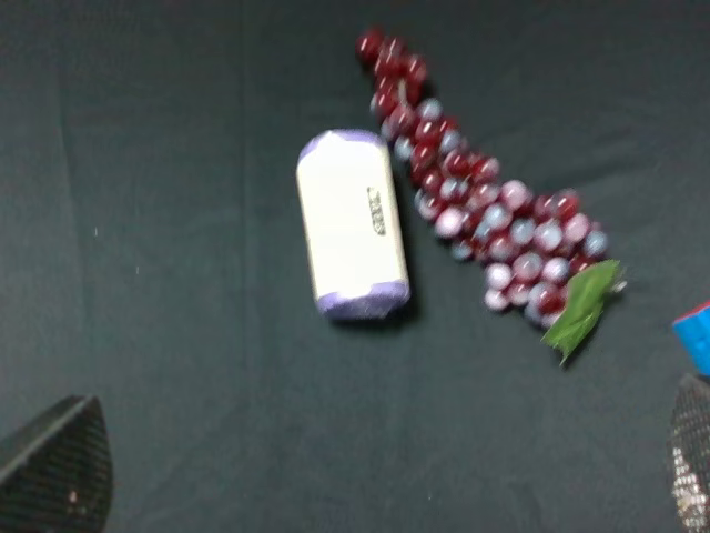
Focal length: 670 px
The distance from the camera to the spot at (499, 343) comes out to 0.49 meters.
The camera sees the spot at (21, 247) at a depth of 0.48 meters.
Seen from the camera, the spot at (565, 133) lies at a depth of 0.54 meters.
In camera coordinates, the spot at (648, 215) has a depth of 0.53 meters.
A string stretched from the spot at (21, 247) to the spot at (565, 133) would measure 0.42 meters.
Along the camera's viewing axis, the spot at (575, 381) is 0.49 meters out.
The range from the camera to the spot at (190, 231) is 0.49 meters.
